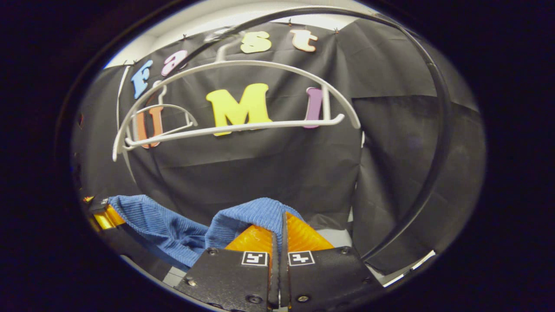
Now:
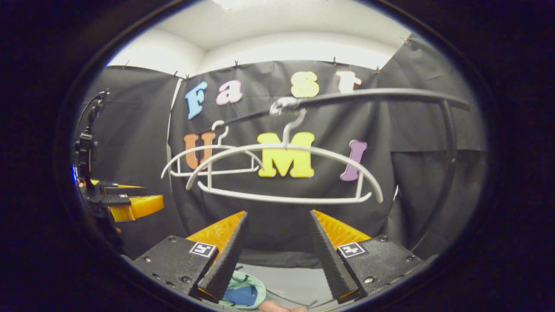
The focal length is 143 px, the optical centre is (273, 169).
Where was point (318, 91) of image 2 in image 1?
[269, 46]
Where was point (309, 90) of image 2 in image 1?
[260, 45]
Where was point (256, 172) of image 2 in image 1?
[212, 133]
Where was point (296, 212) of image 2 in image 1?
[261, 171]
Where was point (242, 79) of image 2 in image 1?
[189, 47]
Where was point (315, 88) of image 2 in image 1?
[266, 43]
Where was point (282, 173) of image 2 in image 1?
[239, 128]
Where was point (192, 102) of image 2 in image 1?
[138, 82]
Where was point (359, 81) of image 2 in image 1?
[315, 38]
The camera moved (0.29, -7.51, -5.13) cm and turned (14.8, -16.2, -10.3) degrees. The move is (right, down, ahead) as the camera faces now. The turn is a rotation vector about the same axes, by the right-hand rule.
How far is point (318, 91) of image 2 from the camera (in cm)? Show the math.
In image 1: (269, 46)
Lens distortion: too large to triangulate
Estimated depth ~ 65.4 cm
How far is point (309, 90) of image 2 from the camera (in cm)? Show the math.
In image 1: (260, 45)
Lens distortion: too large to triangulate
Estimated depth ~ 66.2 cm
